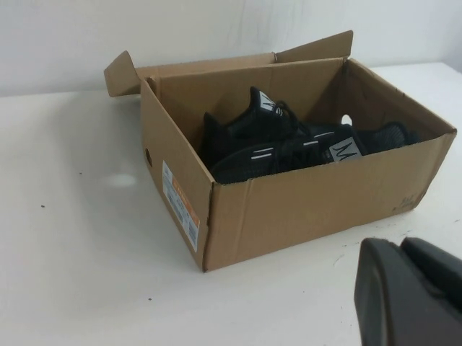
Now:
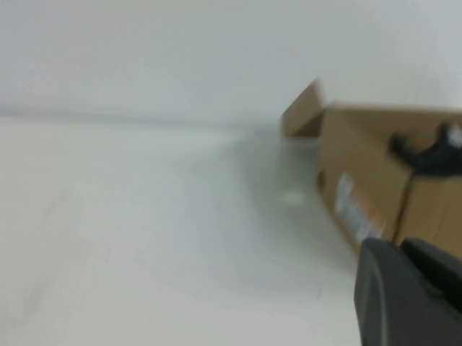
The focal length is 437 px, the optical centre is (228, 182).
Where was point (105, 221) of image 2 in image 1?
out of view
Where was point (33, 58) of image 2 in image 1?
out of view
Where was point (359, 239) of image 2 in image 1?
[184, 228]
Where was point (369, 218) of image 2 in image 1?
[188, 212]
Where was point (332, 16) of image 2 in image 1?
out of view
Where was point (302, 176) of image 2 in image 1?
[132, 149]
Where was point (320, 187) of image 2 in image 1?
[148, 164]
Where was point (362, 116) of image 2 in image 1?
[178, 89]
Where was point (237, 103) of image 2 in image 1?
[51, 62]
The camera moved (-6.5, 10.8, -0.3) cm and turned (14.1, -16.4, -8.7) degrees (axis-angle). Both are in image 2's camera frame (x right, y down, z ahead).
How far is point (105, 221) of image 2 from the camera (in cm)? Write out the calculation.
In image 1: out of view, so can't triangulate
Depth ~ 46.8 cm
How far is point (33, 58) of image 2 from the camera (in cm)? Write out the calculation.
In image 1: out of view, so can't triangulate
Depth ~ 73.0 cm
